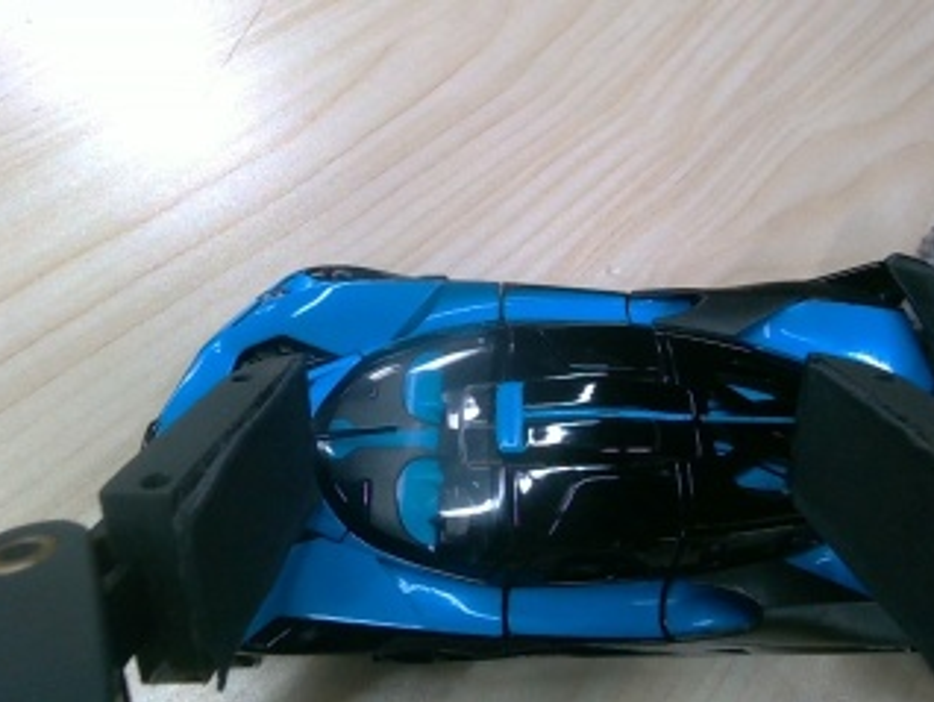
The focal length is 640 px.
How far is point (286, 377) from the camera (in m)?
0.084
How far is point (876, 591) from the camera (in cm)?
7.2
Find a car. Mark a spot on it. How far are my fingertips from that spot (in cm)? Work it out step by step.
Where the fingertips would meet: at (545, 394), depth ≈ 11.4 cm
Car: at (556, 512), depth ≈ 9.4 cm
Forward = object depth - fingertip depth = 9.4 - 11.4 = -2.0 cm
Right of the fingertips ≈ 0.0 cm
Down from the fingertips ≈ 1.6 cm
Total distance = √(forward² + right² + down²) = √((-2.0)² + 0.0² + 1.6²) = 2.6 cm
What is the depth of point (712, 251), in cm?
16.0
